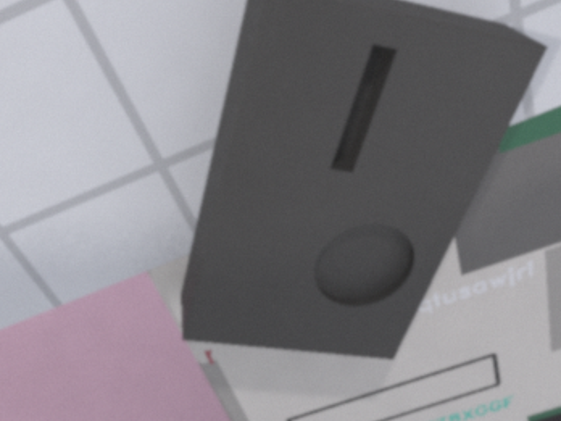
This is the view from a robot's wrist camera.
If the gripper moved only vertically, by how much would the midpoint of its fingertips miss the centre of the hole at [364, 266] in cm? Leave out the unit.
4
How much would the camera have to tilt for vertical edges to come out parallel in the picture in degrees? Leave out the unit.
57
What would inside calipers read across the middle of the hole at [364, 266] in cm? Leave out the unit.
3
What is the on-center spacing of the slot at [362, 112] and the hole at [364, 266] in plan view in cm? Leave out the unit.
5
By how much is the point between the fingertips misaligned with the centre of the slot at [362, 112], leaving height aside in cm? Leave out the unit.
6
